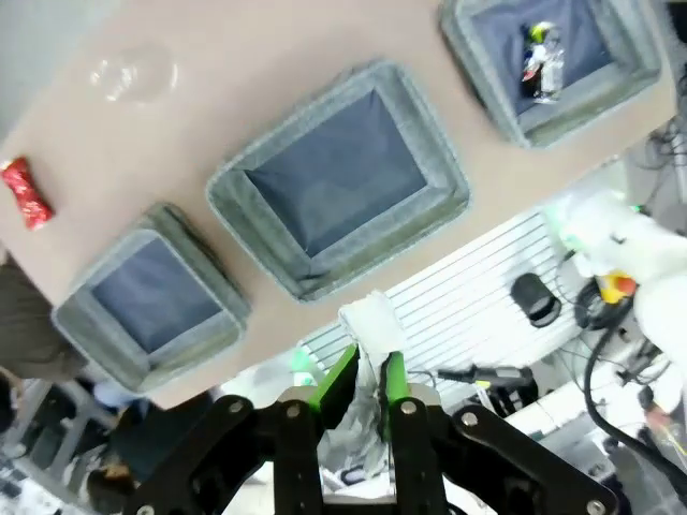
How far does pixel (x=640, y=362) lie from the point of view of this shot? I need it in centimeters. 80.6 centimeters.
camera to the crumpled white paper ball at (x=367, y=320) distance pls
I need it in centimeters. 15.2 centimeters.
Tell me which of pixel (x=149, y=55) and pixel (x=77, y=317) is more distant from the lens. Pixel (x=77, y=317).
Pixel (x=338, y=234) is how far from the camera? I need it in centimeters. 57.0 centimeters.
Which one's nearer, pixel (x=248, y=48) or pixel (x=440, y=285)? Pixel (x=248, y=48).
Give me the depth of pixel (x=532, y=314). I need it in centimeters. 75.8 centimeters.
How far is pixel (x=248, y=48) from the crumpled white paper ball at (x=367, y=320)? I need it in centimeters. 43.9 centimeters.
